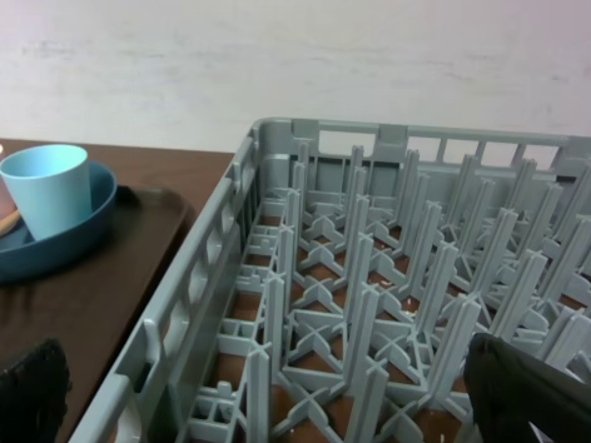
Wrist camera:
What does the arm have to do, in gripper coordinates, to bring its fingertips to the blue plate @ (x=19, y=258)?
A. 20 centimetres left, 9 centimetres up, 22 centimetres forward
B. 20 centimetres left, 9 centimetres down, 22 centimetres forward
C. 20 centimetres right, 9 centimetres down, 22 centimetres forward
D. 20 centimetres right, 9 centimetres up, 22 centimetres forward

B

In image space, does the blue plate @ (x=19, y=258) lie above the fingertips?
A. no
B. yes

B

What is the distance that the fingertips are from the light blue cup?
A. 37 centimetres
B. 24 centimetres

A

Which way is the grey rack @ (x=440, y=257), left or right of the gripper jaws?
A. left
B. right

B

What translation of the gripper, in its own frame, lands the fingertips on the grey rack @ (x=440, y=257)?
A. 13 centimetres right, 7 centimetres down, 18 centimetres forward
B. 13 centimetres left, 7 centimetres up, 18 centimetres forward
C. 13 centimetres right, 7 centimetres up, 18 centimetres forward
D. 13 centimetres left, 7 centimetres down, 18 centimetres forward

A

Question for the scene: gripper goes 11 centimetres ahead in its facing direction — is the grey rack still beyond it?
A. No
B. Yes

B

